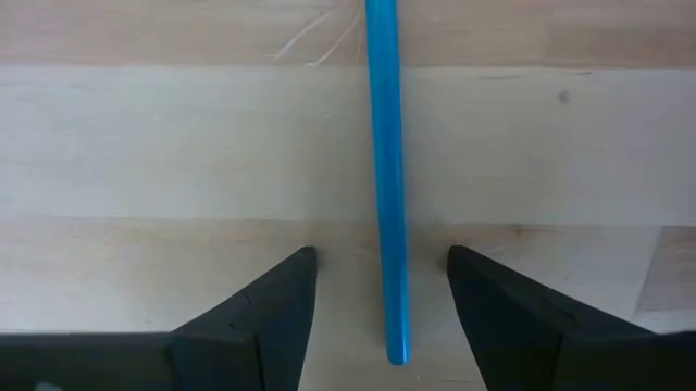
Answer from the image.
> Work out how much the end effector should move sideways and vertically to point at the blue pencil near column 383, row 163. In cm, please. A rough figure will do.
left: 0 cm, up: 3 cm
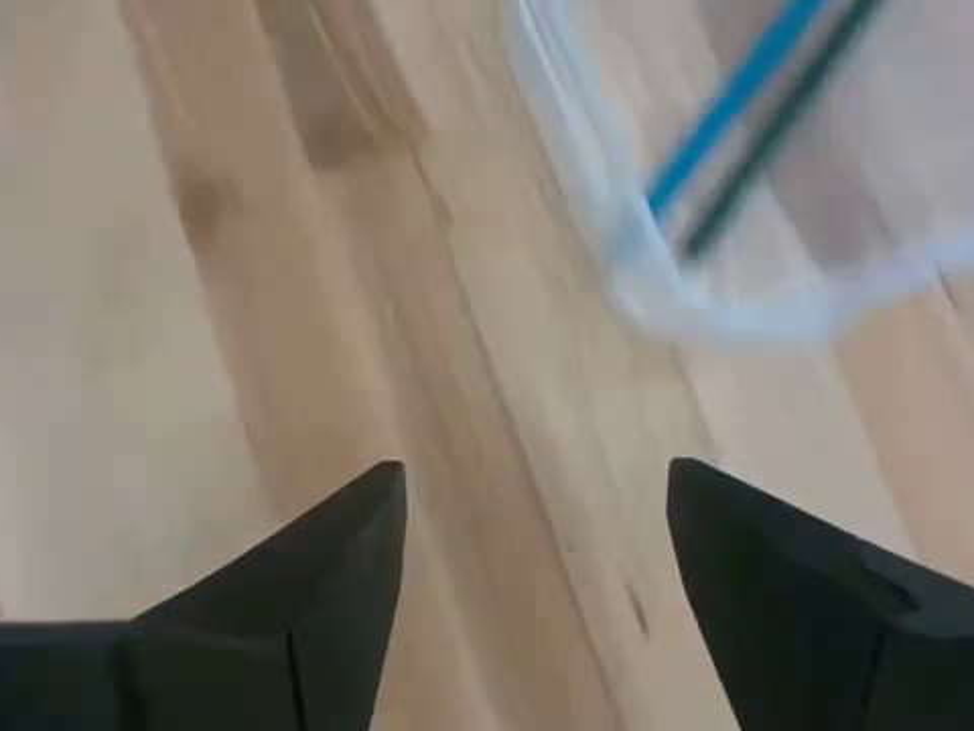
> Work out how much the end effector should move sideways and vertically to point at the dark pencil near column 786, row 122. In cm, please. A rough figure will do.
right: 9 cm, up: 6 cm
